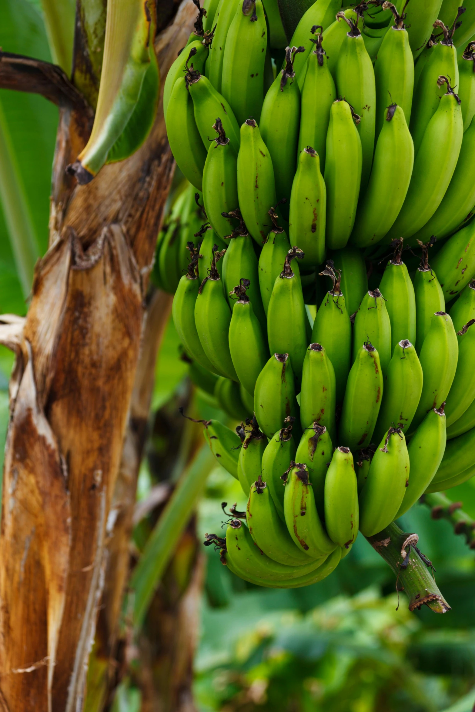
the green plant stem located at (167, 534)/the banana stem located at (409, 568) farther from lens - the green plant stem
front-most of the surface at (95, 422), the unripe green banana located at (359, 91) - the unripe green banana located at (359, 91)
the surface at (424, 308) depth estimate - 29.8 in
the curved banana located at (342, 174) z distance from camera - 28.6 in
